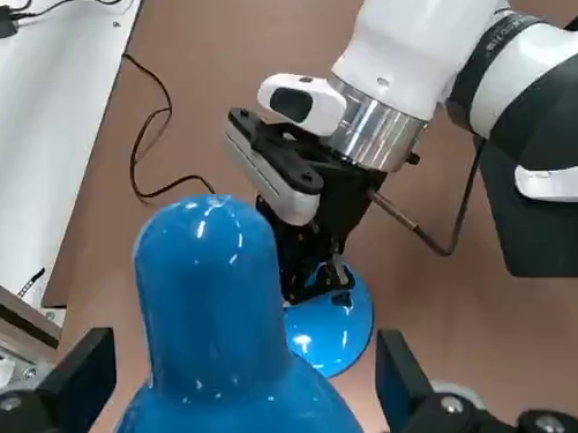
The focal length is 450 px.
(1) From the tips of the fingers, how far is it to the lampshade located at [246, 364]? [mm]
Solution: 28 mm in a straight line.
